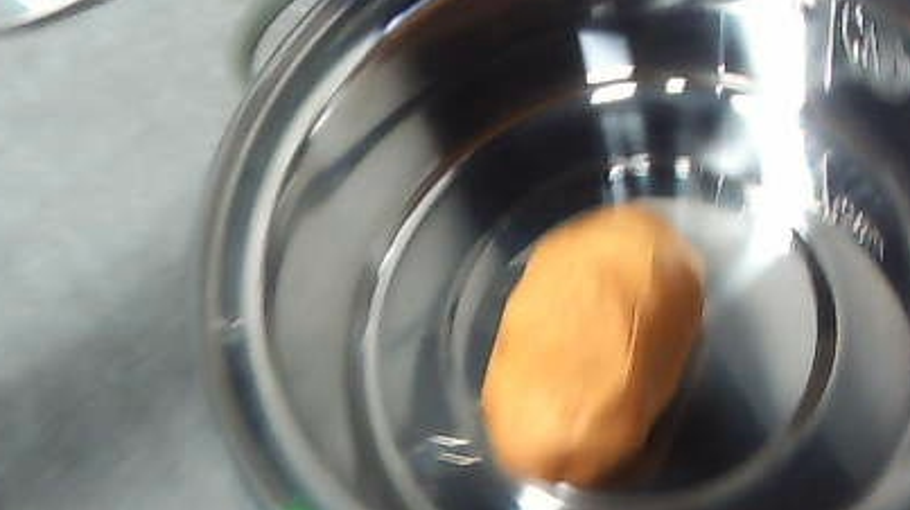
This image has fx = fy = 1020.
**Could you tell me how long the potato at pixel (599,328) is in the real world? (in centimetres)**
Along its longest axis, the potato at pixel (599,328) measures 8.9 centimeters.

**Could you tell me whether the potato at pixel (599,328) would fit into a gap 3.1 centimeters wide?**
no

